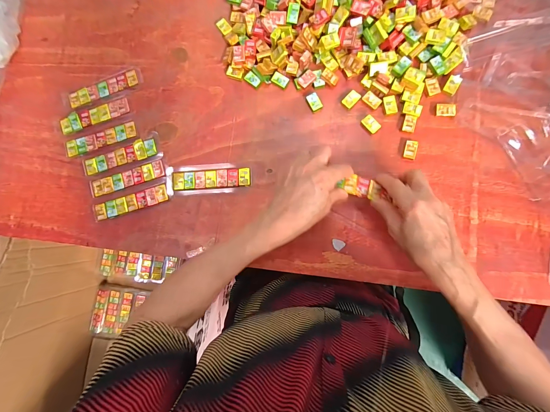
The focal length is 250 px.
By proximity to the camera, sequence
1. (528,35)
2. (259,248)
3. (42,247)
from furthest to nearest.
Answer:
(42,247) → (528,35) → (259,248)

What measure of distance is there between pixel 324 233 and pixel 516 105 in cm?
32.1

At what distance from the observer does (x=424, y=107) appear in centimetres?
37.6

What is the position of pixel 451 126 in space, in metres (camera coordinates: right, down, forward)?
(0.257, -0.116, 0.370)

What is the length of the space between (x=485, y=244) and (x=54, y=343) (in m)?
0.941

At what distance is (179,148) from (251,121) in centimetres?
12.2

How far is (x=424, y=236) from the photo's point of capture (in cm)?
27.5

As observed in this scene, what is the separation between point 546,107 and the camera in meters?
0.347

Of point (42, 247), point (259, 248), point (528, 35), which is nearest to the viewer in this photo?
point (259, 248)

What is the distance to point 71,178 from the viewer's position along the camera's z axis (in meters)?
0.414

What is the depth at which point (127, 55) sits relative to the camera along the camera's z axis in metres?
0.424

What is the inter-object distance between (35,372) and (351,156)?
2.821 ft

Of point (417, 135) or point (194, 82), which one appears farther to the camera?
point (194, 82)

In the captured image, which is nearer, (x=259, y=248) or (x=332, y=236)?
(x=259, y=248)

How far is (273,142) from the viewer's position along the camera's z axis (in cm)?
39.0

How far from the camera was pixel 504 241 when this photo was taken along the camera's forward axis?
35.1 centimetres

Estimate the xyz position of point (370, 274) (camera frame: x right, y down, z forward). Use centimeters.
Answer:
(13.8, 9.8, 36.6)

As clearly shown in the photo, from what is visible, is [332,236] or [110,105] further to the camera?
[110,105]

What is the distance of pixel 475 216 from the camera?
1.174ft

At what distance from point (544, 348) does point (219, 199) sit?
0.973 m

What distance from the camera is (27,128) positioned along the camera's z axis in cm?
42.9

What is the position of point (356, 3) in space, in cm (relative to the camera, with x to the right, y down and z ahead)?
(11.3, -28.1, 35.3)

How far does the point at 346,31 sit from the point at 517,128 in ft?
0.903
